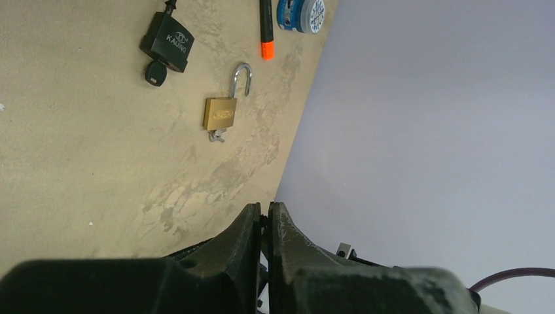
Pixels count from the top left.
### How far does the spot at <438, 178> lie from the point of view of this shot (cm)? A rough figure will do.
67 centimeters

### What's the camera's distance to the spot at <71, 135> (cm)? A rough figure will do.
29 centimeters

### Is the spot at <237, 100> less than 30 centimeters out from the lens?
no

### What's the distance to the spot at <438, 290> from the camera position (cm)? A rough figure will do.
3 centimeters

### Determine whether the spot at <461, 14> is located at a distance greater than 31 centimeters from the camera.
yes

